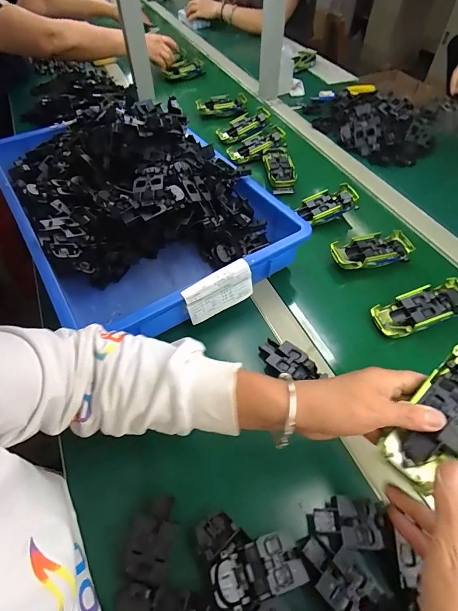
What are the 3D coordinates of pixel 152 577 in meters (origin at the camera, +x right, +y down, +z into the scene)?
(-0.070, 0.248, 0.310)

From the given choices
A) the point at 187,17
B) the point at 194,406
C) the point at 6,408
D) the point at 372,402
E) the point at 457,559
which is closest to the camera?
the point at 457,559

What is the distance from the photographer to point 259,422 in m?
0.304

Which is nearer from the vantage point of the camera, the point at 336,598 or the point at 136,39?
the point at 336,598

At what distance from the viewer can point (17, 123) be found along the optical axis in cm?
90.4

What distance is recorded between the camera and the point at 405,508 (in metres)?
0.281

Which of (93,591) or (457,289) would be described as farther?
(457,289)

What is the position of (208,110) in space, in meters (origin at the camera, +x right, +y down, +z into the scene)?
(-0.053, -0.516, 0.898)

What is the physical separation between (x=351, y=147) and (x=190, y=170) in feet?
1.450

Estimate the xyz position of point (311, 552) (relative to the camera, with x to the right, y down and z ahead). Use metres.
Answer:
(0.077, 0.229, 0.316)

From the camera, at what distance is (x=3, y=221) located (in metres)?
1.273

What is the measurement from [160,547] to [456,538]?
0.800 ft

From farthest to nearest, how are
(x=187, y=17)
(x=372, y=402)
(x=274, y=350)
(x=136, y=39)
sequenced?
(x=187, y=17), (x=136, y=39), (x=274, y=350), (x=372, y=402)

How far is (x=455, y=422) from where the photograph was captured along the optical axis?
0.280m

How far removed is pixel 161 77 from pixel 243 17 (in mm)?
515

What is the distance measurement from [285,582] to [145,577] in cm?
12.7

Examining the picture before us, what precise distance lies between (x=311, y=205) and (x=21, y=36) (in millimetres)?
921

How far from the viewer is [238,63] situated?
1446 millimetres

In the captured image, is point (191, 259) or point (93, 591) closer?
point (93, 591)

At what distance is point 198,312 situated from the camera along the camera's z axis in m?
0.463

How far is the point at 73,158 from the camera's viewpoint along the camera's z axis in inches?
23.31

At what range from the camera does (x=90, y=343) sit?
12.56 inches

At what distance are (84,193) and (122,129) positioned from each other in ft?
0.404
